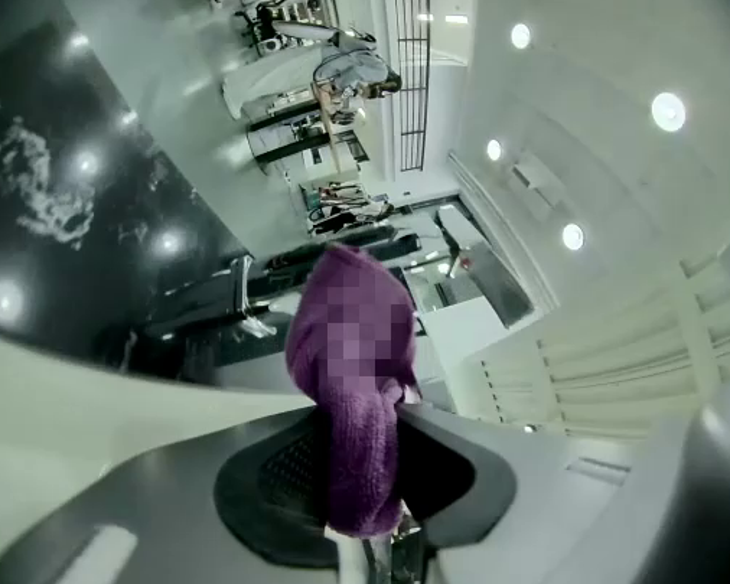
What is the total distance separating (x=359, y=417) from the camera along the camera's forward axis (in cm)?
7.9

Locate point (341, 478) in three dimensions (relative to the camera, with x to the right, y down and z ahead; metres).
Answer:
(-0.009, 0.076, 0.072)

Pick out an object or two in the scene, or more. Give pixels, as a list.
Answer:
- purple cloth (357, 391)

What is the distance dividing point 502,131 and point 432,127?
185.0 cm

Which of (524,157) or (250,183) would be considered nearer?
(250,183)

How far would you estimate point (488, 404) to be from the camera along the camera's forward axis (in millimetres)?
3696

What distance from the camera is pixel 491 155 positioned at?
469.5 centimetres

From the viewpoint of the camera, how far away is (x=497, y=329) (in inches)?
164.69

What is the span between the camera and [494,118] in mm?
4121

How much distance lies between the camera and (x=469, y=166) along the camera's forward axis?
5.644 meters

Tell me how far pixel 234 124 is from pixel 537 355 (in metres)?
4.055

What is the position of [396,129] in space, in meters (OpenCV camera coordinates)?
(0.846, -4.297, 5.014)

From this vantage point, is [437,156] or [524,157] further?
[437,156]

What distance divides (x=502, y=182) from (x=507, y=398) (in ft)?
16.529

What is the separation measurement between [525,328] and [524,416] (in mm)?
1633

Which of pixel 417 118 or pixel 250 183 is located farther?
pixel 417 118

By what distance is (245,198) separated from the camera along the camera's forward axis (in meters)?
1.468

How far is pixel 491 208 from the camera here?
517.3 cm
